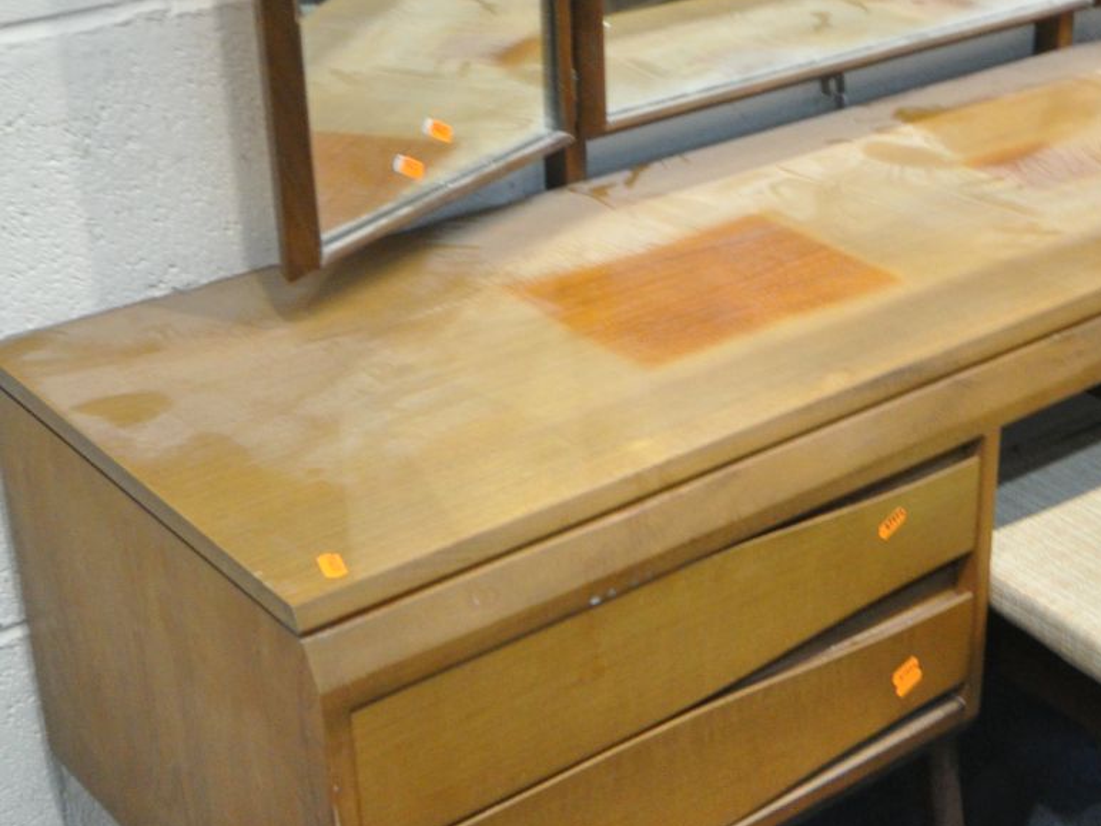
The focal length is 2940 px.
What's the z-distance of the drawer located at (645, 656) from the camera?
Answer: It's about 6.4ft away.
